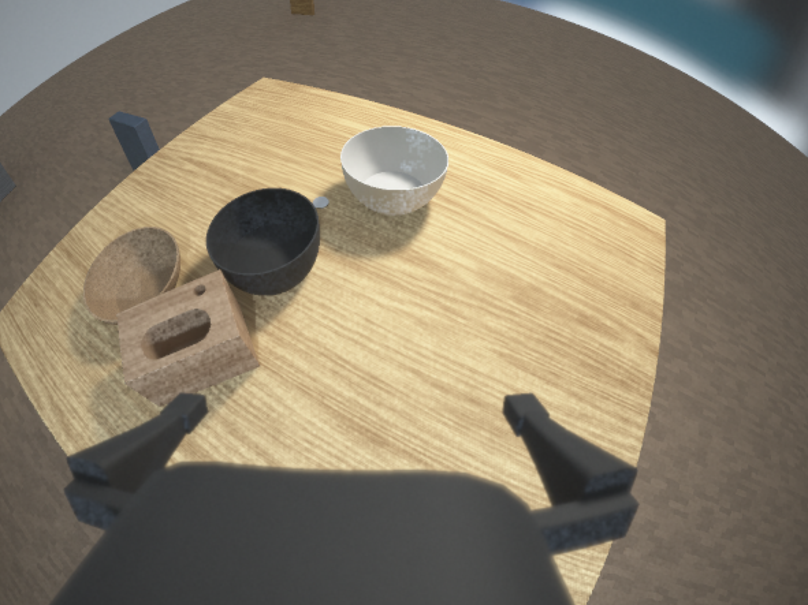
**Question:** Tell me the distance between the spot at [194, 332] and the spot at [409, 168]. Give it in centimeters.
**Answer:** 30.9 cm

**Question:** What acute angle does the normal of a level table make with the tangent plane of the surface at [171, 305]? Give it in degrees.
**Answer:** 90°

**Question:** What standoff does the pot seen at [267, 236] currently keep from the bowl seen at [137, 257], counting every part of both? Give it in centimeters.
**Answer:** 3.5 cm

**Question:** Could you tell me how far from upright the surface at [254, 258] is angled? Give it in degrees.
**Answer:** 90°

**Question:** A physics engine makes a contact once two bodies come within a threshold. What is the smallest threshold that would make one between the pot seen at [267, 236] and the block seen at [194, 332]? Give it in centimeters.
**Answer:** 0.5 cm

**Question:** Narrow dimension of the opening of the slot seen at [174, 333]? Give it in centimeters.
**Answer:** 3.3 cm

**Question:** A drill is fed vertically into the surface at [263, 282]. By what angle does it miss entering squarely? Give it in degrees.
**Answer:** 86°

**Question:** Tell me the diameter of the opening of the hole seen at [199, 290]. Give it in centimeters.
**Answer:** 1.1 cm

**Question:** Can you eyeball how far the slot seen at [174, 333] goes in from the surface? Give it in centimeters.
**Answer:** 4.3 cm

